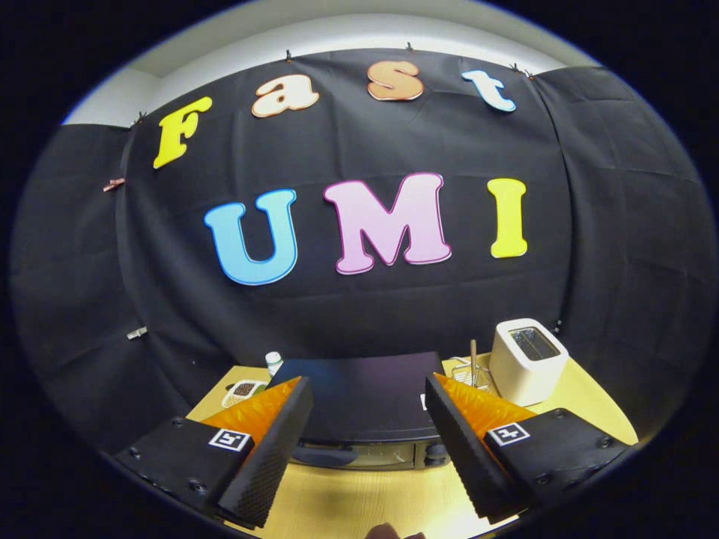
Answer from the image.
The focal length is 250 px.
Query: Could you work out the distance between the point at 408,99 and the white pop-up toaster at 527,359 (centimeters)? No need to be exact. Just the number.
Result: 95
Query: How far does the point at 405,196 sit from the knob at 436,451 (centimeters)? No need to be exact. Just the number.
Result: 76
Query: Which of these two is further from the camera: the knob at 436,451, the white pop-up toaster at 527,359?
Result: white pop-up toaster
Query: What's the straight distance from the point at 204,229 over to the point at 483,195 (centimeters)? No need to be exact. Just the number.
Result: 102
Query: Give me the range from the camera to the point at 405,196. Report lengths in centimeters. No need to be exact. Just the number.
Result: 74
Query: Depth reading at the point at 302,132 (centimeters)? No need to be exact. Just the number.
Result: 71
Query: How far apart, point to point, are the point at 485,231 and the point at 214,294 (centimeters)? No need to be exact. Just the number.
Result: 102
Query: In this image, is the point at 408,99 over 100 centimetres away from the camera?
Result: No.
